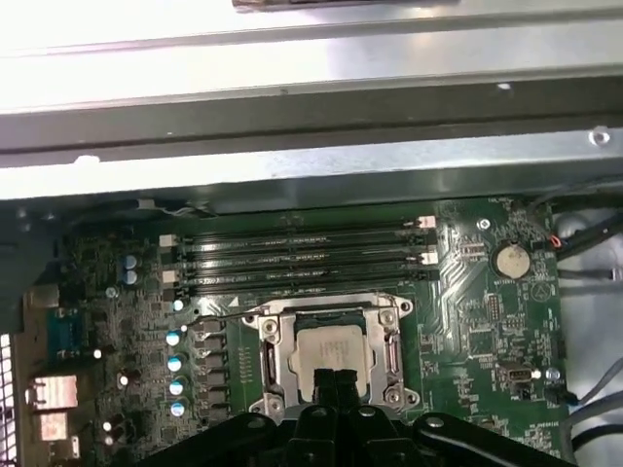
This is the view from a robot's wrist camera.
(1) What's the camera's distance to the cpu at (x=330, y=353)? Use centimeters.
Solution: About 22.4 cm
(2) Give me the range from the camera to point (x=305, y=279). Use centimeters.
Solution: About 23.2 cm
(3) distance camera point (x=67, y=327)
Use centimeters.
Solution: About 22.3 cm
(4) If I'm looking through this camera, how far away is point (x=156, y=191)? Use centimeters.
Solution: About 8.9 cm
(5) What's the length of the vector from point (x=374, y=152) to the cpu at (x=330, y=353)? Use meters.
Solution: About 0.163 m
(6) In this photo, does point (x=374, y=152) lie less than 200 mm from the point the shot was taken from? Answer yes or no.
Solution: Yes
